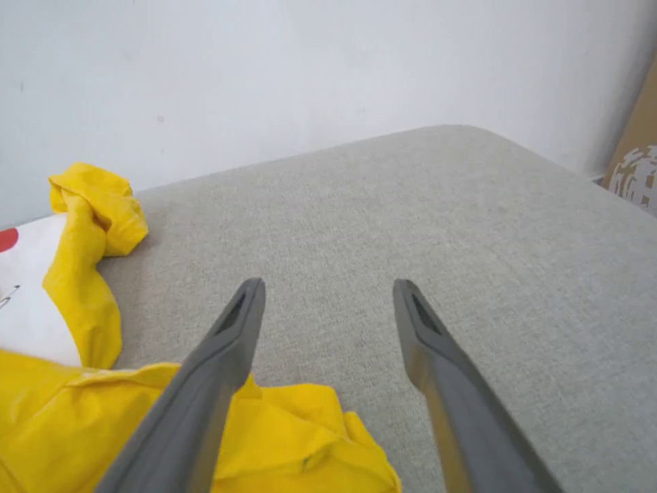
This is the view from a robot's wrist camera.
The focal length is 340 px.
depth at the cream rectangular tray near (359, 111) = Not found
garment (x, y) = (31, 356)
nearest to cam (the point at (547, 398)|the point at (276, 339)) = The point at (547, 398)
depth gap the point at (593, 166) vs the point at (122, 281) = 54.6 cm
